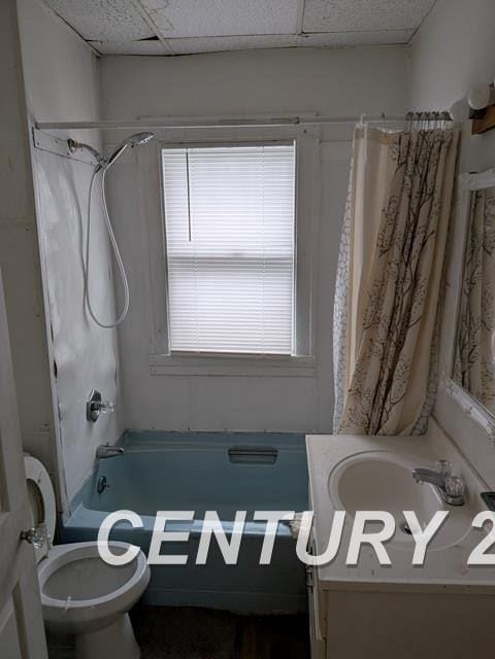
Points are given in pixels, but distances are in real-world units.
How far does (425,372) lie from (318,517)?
0.76 m

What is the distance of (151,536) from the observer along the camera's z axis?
210 cm

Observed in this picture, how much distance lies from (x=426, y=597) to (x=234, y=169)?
2.08 m

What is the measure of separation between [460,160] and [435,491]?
112cm

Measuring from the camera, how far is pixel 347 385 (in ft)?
6.66

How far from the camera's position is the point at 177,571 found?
84.4 inches

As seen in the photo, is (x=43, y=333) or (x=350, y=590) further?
(x=43, y=333)

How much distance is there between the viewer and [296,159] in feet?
8.26

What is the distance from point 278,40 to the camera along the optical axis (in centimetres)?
234

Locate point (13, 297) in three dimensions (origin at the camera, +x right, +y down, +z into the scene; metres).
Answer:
(-0.92, -0.13, 1.96)

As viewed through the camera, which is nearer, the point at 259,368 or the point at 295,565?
the point at 295,565

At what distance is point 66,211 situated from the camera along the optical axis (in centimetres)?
220

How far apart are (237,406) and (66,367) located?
1027 millimetres

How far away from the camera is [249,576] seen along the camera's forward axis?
2111mm

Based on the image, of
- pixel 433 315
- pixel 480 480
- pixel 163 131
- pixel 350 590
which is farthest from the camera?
pixel 163 131

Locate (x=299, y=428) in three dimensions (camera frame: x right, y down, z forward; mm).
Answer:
(296, 566, 2836)

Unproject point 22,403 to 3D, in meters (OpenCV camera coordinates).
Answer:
(-0.92, 0.30, 2.04)

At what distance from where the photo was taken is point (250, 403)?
9.29ft

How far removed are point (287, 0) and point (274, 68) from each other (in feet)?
1.85

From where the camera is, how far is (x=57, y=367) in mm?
2078

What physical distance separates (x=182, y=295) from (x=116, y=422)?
81 centimetres

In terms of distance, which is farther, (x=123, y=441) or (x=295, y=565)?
(x=123, y=441)

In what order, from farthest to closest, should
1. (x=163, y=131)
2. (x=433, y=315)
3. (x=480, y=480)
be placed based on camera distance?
1. (x=163, y=131)
2. (x=433, y=315)
3. (x=480, y=480)
